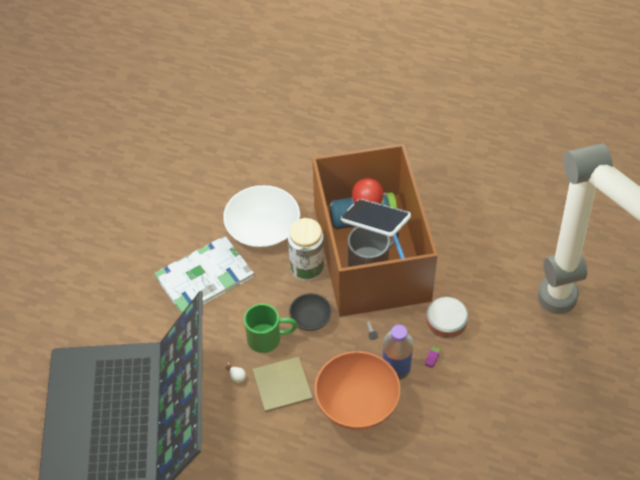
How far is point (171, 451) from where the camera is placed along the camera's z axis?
2068 millimetres

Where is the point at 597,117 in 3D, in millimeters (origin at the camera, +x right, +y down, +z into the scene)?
(662, -292, 2651)

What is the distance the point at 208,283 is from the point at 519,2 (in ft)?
3.81

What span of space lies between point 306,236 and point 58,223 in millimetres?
595

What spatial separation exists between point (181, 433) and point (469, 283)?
715 millimetres

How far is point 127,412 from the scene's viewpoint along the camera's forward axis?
2196 mm

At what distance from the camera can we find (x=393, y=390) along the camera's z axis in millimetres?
2190

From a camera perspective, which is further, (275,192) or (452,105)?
(452,105)

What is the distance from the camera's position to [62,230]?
97.67 inches

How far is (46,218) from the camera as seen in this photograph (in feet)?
8.21

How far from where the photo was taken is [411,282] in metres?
2.28

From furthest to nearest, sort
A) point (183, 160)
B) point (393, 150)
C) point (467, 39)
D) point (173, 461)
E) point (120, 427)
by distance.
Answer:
point (467, 39) → point (183, 160) → point (393, 150) → point (120, 427) → point (173, 461)

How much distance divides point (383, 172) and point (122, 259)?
1.979 ft

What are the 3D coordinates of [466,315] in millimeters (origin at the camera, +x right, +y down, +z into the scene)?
(302, 156, 2289)

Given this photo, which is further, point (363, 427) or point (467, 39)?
point (467, 39)

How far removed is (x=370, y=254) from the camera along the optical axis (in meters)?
2.42

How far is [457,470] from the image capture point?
2.12 m

